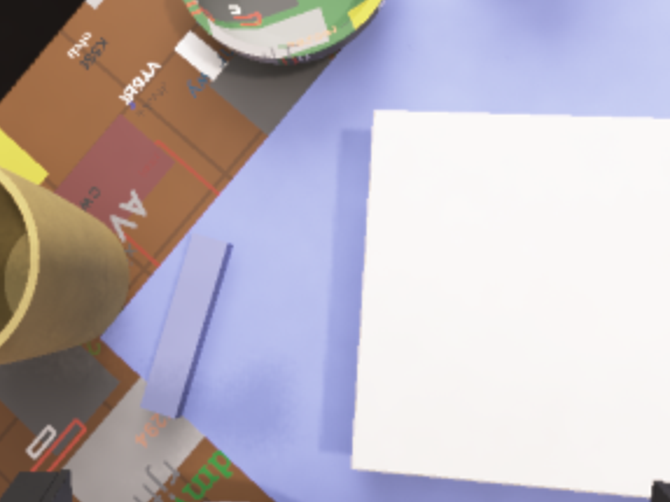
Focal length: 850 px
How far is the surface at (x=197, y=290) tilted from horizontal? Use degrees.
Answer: 1
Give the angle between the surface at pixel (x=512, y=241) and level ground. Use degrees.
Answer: 0
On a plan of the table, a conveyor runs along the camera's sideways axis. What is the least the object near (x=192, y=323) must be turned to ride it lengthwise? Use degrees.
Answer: 73
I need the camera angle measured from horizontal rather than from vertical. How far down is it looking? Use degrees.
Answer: 81
